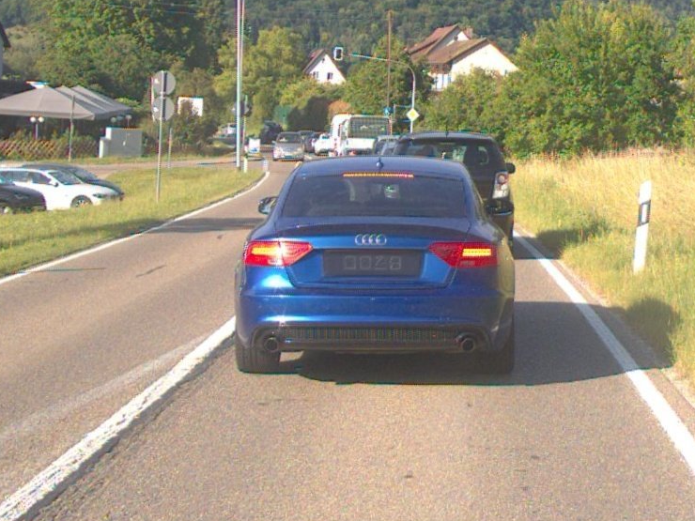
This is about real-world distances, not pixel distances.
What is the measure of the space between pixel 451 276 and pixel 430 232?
28 cm

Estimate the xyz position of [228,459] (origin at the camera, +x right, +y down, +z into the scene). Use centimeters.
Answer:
(-56, 90, 744)

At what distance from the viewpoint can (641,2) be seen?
70957mm

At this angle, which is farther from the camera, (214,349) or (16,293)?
(16,293)

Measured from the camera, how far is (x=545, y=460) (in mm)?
7440

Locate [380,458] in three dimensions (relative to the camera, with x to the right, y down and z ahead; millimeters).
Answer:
(166, 900, 7359)

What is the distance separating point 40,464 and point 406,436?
1813 mm

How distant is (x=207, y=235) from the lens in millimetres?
24522

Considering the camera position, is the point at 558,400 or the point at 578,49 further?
the point at 578,49

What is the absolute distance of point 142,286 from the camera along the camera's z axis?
16.1 meters

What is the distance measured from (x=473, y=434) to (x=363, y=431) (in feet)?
1.93

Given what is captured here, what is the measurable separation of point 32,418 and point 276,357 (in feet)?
5.32

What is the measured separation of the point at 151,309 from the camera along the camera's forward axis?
1385cm

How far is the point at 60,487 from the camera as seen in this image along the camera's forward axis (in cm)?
690

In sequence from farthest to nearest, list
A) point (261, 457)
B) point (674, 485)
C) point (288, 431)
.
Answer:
point (288, 431) → point (261, 457) → point (674, 485)

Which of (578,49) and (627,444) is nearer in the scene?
(627,444)

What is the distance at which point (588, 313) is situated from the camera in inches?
534

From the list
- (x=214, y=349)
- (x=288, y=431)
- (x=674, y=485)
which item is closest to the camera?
(x=674, y=485)

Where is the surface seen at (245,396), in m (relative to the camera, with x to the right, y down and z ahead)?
(-0.60, 0.77, 9.30)

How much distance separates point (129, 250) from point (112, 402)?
40.1ft

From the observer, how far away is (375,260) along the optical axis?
30.2ft

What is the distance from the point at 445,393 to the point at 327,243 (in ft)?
3.70

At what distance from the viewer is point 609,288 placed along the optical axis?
15198mm
